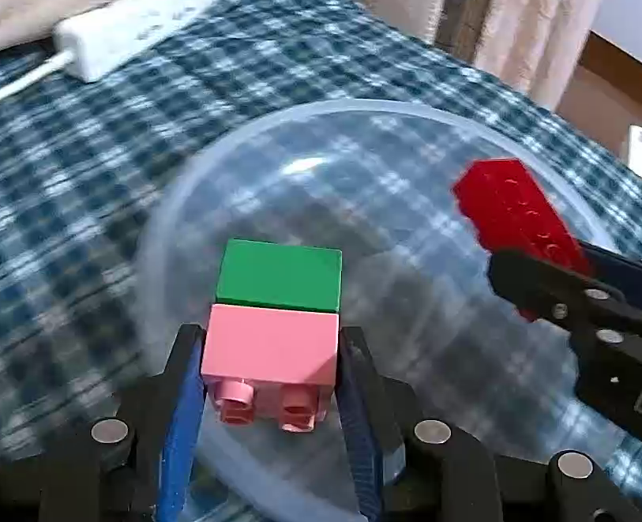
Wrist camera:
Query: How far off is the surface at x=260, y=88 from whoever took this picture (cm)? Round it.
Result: approx. 32 centimetres
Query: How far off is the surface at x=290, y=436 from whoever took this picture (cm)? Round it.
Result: approx. 18 centimetres
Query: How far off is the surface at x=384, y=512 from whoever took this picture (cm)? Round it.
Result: approx. 7 centimetres
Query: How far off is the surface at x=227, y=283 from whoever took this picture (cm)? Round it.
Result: approx. 12 centimetres
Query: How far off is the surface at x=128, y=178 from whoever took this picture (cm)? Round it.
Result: approx. 25 centimetres
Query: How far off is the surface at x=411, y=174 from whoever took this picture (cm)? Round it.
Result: approx. 28 centimetres
